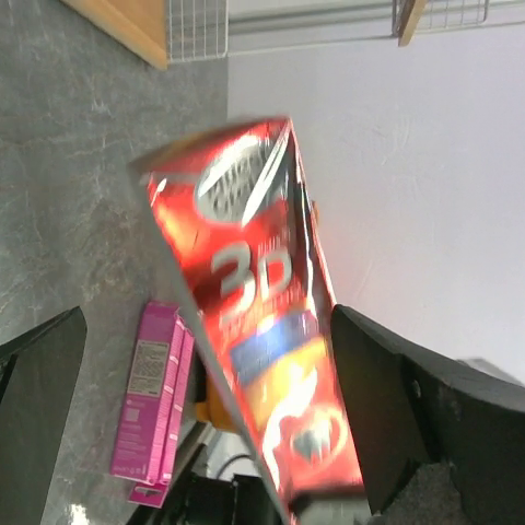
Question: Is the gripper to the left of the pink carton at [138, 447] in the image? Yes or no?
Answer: no

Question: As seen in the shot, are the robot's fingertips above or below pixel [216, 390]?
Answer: above

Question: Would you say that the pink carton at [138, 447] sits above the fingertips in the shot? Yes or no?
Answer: no

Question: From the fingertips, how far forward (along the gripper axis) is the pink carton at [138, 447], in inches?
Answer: 1.6 inches

